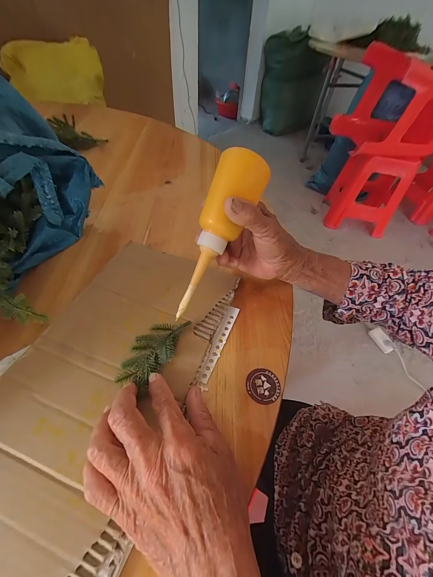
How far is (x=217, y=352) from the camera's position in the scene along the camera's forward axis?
261 mm

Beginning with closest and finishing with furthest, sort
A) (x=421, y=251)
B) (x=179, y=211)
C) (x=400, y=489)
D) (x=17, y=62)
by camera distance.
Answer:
(x=400, y=489) < (x=179, y=211) < (x=17, y=62) < (x=421, y=251)

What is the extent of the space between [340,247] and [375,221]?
21.7cm

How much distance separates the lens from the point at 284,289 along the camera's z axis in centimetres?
31.6

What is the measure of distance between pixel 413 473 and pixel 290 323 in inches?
6.31

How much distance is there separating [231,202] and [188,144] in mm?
443

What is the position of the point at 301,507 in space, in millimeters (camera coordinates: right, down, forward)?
(109, 281, 310)

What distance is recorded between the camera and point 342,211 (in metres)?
1.378

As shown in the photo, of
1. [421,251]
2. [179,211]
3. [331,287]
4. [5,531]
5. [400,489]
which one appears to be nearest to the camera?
[5,531]

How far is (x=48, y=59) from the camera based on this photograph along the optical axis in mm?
953

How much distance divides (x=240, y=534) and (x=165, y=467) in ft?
0.201

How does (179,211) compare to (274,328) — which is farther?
(179,211)

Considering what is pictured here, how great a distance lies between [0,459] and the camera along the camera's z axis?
0.188 metres

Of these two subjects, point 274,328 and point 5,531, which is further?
point 274,328

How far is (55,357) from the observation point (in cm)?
24.0

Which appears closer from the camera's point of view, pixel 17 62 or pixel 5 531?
pixel 5 531

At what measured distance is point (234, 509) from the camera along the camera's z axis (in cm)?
15.7

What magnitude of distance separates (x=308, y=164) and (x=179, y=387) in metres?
1.944

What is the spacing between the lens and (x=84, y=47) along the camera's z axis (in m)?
0.945

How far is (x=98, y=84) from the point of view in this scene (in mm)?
1077

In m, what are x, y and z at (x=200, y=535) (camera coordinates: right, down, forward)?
(-0.009, 0.148, 0.145)

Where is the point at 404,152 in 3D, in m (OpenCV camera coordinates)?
(0.830, -0.601, 1.069)

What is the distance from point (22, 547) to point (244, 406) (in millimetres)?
180
